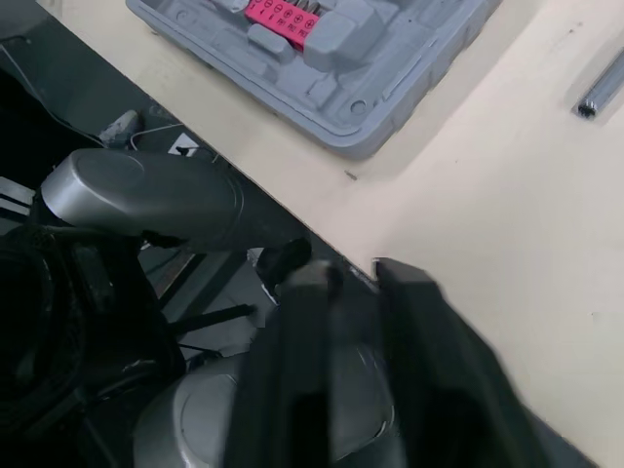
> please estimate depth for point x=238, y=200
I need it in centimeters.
41.9 centimeters.
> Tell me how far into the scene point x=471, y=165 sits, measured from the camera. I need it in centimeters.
16.5 centimeters.
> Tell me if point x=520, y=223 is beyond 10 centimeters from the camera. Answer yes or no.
Yes.
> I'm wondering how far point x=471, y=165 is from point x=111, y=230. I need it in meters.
0.291 meters.
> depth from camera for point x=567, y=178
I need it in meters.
0.151 meters.
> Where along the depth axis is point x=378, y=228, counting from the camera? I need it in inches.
6.8 inches.
